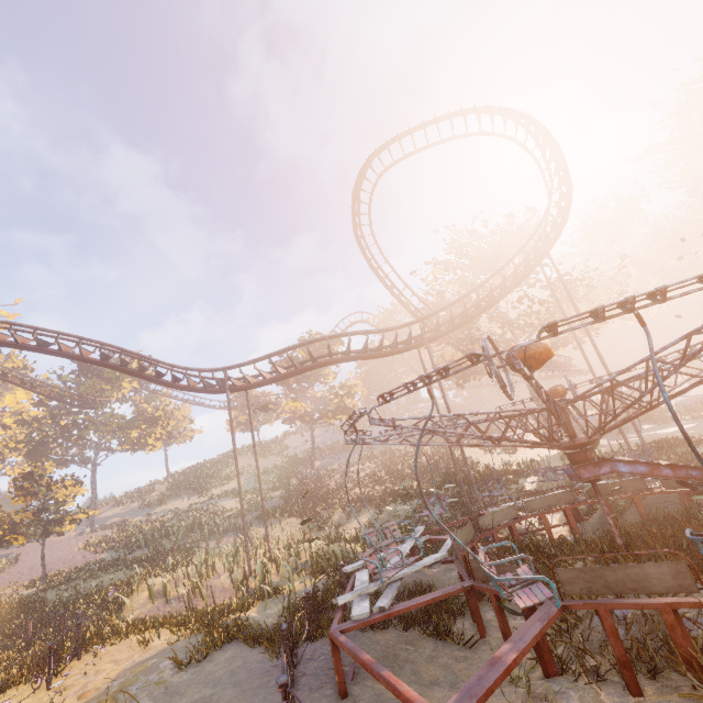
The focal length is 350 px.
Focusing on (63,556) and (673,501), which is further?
(63,556)

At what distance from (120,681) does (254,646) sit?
3309 mm

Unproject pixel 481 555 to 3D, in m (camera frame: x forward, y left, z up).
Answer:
(4.57, -1.69, -2.65)

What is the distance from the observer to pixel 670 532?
7289 mm

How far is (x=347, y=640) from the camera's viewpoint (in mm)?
5379

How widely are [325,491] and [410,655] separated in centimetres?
2520

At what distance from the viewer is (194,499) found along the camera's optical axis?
1677 inches

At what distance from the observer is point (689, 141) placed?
50.9m

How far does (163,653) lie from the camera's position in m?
9.36

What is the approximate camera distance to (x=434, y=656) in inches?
265

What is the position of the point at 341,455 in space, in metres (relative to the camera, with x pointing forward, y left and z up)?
(47.50, 1.41, -14.03)

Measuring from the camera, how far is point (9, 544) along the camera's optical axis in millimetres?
21984

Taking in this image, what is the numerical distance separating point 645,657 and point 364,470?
1310 inches

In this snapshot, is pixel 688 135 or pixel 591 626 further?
pixel 688 135

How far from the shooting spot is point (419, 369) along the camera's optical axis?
78938 mm

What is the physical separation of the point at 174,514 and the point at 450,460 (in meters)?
29.3

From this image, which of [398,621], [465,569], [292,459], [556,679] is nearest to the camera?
[556,679]

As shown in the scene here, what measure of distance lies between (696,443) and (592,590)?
15.9 m

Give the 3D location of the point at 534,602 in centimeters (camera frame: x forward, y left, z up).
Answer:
(374, -195, -267)

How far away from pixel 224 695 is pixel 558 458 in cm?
2433

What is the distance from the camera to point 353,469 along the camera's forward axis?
38.9 metres

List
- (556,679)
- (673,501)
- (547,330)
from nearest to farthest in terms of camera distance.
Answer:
1. (547,330)
2. (556,679)
3. (673,501)

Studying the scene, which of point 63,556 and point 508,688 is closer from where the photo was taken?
point 508,688
